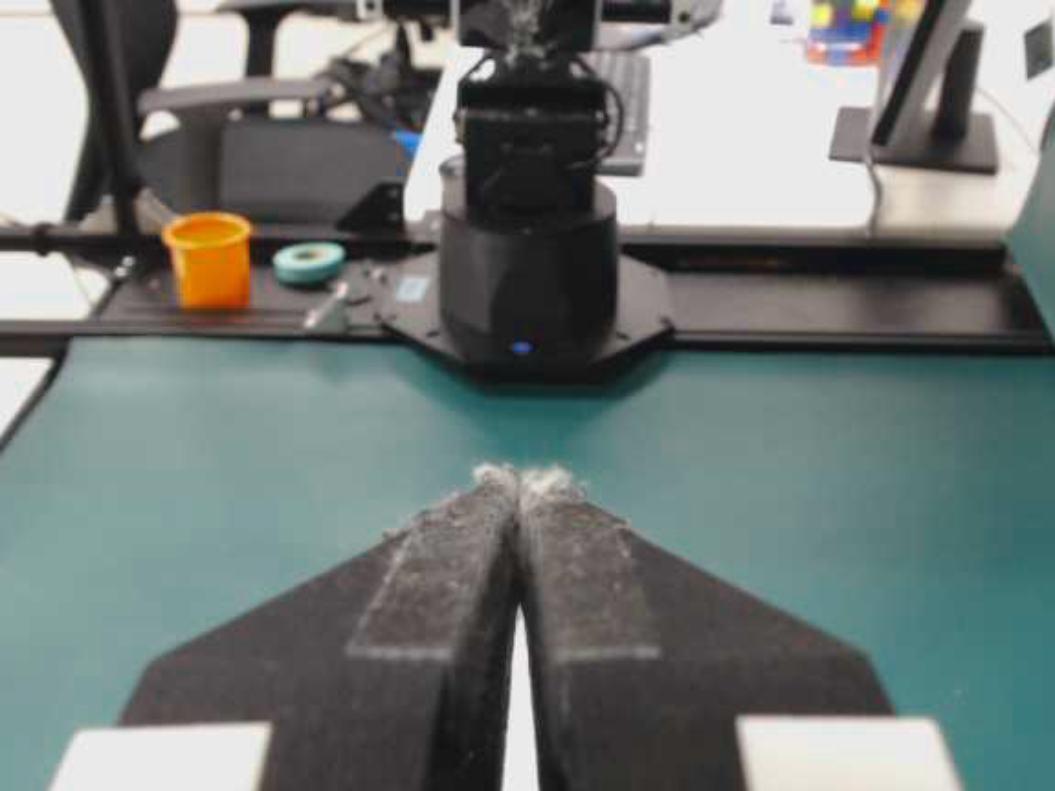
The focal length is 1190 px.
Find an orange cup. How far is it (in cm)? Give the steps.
Position in the image: (210, 259)
Endpoints: (171, 261), (250, 261)
Size in the image = 250 − 171 = 79 px
Real size ≈ 5.7 cm
Distance from the camera = focal length × real size / size in the image = 1190 × 5.7 / 79 = 85.9 cm
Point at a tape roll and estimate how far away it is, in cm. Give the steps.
Position in the image: (309, 263)
Endpoints: (274, 263), (344, 263)
Size in the image = 344 − 274 = 70 px
Real size ≈ 5.3 cm
Distance from the camera = focal length × real size / size in the image = 1190 × 5.3 / 70 = 90.1 cm
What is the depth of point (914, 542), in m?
0.636
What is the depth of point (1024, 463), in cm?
70.6
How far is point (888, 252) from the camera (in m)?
0.958
